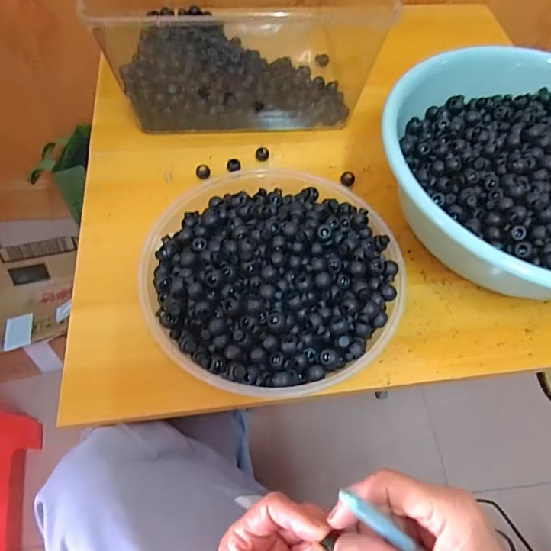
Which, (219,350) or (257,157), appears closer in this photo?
(219,350)

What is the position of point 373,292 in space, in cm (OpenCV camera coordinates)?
(8.5, 1.5, 37.3)

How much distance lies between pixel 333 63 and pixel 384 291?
0.378 m

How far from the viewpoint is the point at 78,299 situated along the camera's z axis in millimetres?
399

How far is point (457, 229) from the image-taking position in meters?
0.348

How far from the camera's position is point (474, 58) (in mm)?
458

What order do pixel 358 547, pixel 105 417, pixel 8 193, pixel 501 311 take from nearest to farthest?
pixel 358 547
pixel 105 417
pixel 501 311
pixel 8 193

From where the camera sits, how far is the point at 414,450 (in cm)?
83.6

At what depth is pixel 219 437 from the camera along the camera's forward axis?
0.414 meters

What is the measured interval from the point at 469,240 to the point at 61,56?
0.740m

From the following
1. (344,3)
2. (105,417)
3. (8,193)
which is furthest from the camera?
(8,193)

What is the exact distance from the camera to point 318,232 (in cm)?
38.7

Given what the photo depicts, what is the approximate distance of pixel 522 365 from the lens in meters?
0.389

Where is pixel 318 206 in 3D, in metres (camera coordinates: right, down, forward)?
(0.042, -0.067, 0.422)

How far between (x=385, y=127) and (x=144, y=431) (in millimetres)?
338

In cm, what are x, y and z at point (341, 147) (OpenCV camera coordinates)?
(7.9, -15.2, 51.7)

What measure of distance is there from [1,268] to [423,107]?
77.2 cm

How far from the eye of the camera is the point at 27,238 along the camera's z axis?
3.740 ft

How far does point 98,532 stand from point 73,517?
0.069 feet

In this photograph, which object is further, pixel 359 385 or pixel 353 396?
pixel 353 396

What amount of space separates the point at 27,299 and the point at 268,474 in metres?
0.564

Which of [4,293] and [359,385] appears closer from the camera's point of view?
[359,385]

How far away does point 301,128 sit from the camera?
1.721 feet
